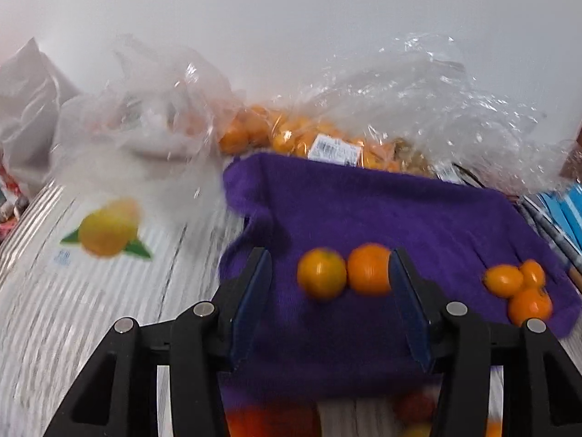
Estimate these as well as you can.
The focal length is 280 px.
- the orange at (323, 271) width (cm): 3.3
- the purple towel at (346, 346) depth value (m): 0.162
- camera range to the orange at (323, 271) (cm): 17.7
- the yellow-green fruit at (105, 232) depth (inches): 6.8
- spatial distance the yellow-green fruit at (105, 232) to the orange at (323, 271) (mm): 179
